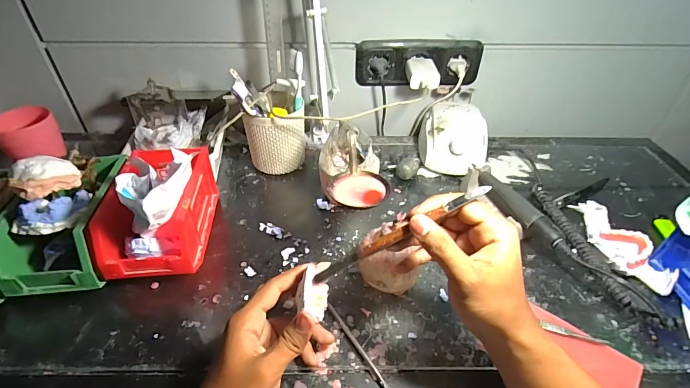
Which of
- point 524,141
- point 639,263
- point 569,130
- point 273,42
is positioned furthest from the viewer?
point 569,130

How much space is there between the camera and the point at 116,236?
425 mm

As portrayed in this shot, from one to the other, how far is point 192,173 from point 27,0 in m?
0.414

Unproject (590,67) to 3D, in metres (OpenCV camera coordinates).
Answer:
(0.482, -0.247, 0.721)

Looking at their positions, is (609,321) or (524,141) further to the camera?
(524,141)

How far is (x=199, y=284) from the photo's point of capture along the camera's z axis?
0.441 metres

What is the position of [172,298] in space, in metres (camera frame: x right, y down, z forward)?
(-0.200, 0.122, 0.426)

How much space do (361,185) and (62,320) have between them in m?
0.360

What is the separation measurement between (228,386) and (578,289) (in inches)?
15.93

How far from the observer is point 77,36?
613mm

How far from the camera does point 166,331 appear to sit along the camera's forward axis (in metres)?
0.395

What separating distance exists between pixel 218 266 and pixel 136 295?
94 millimetres

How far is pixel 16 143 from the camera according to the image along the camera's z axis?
1.688ft

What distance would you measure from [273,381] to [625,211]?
1.836 feet

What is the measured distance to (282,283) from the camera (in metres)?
0.356

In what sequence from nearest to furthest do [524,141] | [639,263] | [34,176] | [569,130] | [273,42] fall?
1. [34,176]
2. [639,263]
3. [273,42]
4. [524,141]
5. [569,130]

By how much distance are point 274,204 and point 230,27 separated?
307mm

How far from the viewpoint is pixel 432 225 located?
31.0cm

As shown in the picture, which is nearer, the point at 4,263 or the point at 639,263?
the point at 4,263

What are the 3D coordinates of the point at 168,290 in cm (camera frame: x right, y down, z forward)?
(-20.8, 11.4, 43.5)

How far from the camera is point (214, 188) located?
0.552m

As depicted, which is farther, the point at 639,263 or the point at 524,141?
the point at 524,141

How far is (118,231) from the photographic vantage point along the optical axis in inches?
16.80
